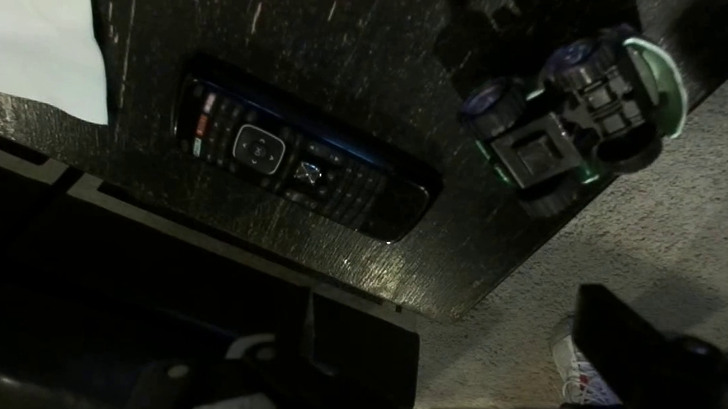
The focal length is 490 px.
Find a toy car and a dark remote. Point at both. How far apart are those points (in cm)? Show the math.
Toy car: at (571, 124), depth ~ 20.7 cm
Dark remote: at (247, 127), depth ~ 26.0 cm
Difference across the image ~ 14.9 cm
Depth difference = 26.0 - 20.7 = 5.3 cm
Straight-line distance = sqrt(difference across the image**2 + depth difference**2) = sqrt(14.9**2 + 5.3**2) = 15.8 cm
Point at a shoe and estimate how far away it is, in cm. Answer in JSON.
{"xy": [586, 389], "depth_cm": 90.1}
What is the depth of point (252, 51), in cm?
25.1
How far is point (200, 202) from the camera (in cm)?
32.7
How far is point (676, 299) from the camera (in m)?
0.849
